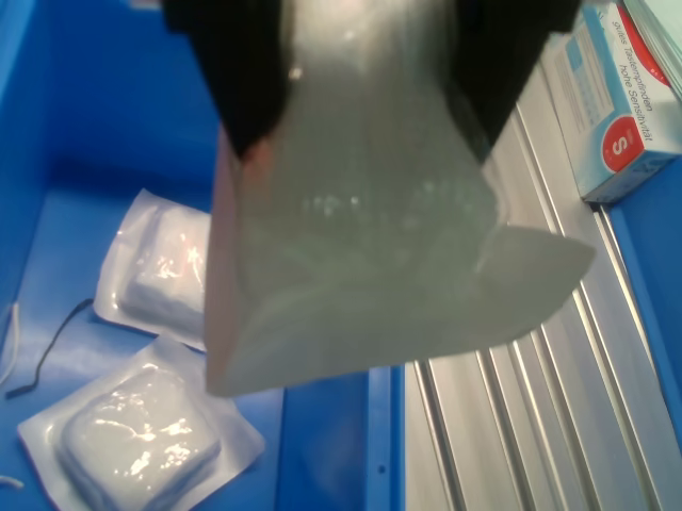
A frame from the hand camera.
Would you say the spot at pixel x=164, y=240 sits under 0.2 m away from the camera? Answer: No.
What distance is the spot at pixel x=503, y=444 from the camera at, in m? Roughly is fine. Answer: About 0.35 m.
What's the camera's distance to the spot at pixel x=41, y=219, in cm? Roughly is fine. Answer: Roughly 32 cm.
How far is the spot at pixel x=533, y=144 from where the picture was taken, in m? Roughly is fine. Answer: About 0.46 m.
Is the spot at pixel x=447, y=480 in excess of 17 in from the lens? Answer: No.
